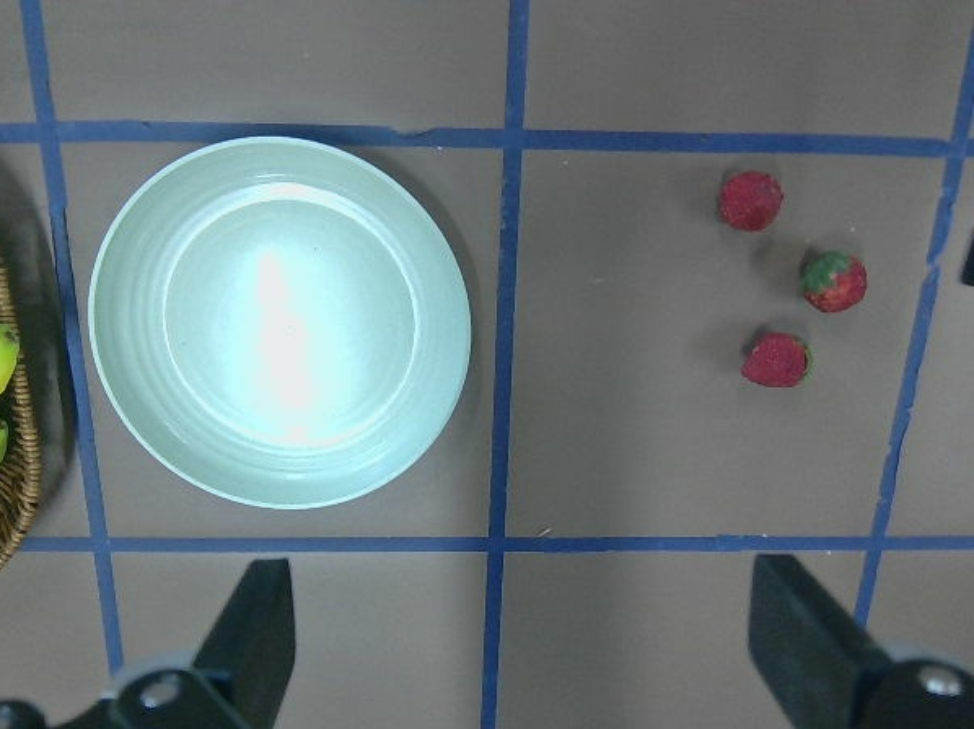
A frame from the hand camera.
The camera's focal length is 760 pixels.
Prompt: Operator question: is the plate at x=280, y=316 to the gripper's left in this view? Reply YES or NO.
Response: YES

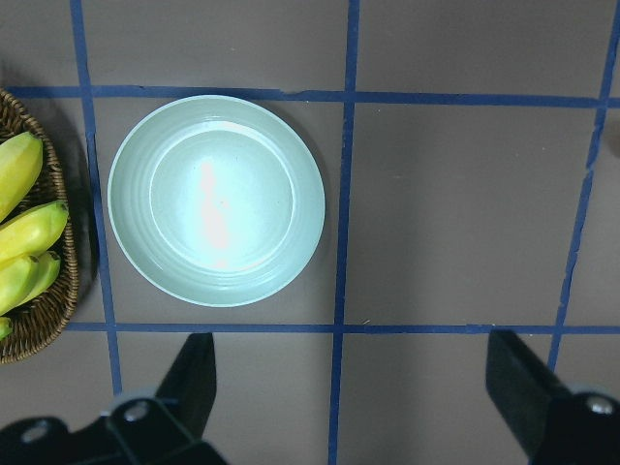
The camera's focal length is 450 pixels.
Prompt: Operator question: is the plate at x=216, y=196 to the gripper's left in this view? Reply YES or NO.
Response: YES

